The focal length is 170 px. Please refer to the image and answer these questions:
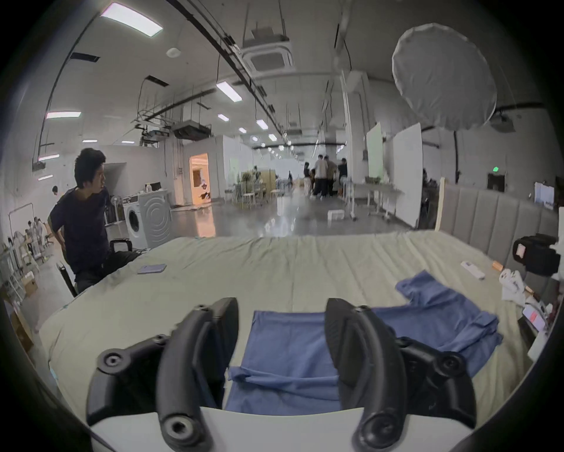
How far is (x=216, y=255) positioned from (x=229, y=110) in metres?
7.72

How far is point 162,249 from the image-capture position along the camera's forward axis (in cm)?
87.9

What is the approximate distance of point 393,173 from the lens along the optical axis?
304.8cm

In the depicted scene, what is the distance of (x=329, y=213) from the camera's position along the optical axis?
3.27m

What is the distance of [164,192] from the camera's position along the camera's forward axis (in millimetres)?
2150

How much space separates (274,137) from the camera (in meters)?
7.19

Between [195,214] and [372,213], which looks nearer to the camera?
[372,213]

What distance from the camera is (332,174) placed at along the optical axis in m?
6.27

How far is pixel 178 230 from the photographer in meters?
3.33

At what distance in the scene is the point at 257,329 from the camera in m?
0.36

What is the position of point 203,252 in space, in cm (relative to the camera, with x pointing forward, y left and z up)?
(82.9, 42.1, -13.6)

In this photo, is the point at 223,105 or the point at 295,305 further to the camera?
the point at 223,105

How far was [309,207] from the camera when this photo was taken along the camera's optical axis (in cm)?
480.1

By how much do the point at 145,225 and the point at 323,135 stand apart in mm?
7528

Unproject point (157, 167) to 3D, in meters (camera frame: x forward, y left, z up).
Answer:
(5.815, 5.576, 2.651)

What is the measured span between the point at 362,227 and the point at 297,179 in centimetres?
497.3

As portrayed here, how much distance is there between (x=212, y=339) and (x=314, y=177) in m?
6.90

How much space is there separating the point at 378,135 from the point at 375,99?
12.001 feet

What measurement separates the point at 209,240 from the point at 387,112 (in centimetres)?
779.0

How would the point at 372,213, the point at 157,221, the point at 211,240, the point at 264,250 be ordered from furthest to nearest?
the point at 372,213 > the point at 157,221 > the point at 211,240 > the point at 264,250

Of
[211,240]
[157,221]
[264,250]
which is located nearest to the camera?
[264,250]

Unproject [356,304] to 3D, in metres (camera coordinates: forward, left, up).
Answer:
(0.411, -0.211, -0.220)

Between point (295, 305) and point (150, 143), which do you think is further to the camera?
point (150, 143)
